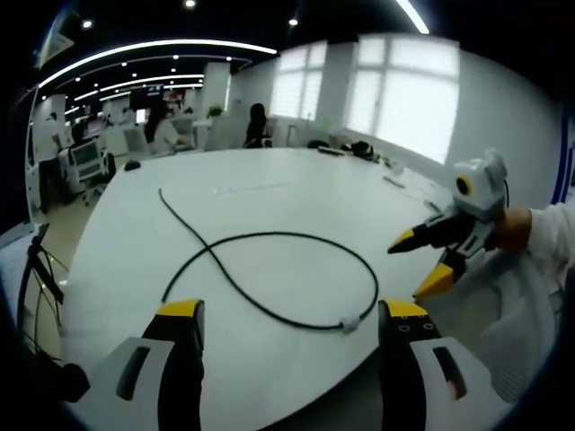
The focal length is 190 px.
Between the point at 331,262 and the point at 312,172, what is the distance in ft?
1.990

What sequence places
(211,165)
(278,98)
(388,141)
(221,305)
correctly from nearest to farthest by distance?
1. (221,305)
2. (211,165)
3. (388,141)
4. (278,98)

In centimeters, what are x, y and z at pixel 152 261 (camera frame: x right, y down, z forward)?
(-27.1, 8.7, 29.4)

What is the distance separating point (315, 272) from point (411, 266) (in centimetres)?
25.9

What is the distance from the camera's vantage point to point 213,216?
1.513 ft

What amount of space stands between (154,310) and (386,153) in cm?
272.3

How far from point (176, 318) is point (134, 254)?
0.343 metres

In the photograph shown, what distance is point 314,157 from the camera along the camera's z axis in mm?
1208

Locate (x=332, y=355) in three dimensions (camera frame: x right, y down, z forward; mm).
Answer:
(59, 193, 210)

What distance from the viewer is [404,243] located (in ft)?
0.784

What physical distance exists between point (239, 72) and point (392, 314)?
21.694 feet

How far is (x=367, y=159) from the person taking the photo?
1492mm

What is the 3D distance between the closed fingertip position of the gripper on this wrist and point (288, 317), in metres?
0.173

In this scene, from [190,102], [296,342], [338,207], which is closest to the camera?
[296,342]

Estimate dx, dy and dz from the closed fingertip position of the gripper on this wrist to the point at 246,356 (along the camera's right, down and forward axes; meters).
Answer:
(-0.061, 0.124, 0.080)

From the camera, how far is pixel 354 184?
0.853 metres

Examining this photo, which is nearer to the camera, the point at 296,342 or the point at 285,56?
the point at 296,342

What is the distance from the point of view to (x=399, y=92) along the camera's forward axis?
5.844 ft

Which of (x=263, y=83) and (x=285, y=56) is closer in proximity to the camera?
(x=285, y=56)

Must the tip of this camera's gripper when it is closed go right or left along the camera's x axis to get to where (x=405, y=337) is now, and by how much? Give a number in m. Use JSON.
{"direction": "right", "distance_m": 0.051}

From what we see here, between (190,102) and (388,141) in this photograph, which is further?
(190,102)

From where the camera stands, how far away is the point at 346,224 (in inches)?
20.76

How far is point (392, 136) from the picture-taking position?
2096 mm

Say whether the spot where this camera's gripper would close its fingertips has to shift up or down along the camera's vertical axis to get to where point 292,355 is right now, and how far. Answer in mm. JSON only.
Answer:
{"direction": "down", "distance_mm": 127}

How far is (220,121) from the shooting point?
4.709 feet

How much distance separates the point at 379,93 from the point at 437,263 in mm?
2568

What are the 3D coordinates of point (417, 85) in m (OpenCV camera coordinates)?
(1.587, -1.647, 1.540)
